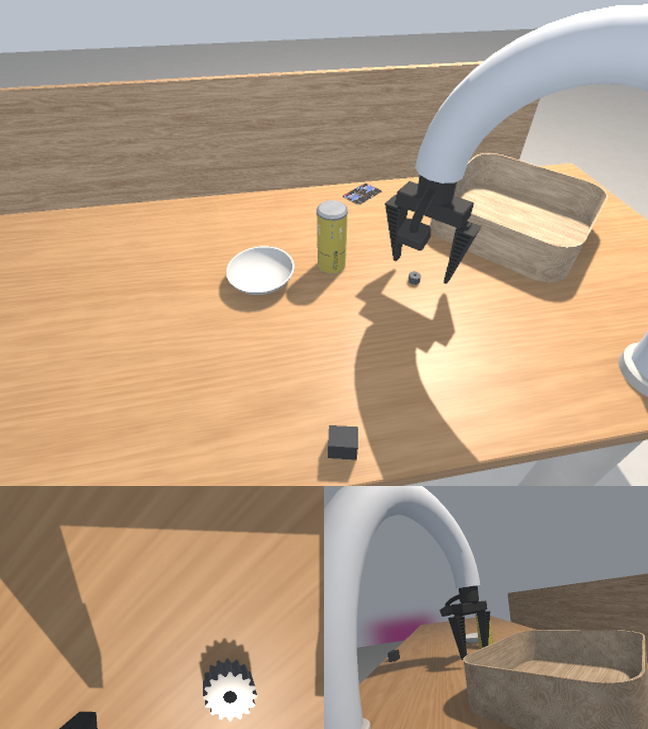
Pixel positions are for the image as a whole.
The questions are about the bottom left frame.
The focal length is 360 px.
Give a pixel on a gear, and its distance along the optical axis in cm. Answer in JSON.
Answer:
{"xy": [226, 682], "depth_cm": 13.9}

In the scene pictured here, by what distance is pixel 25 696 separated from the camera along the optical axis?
6.56 inches

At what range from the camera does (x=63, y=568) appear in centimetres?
15.2

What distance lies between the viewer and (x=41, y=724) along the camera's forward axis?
0.169m

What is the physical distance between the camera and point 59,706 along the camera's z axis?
0.166m
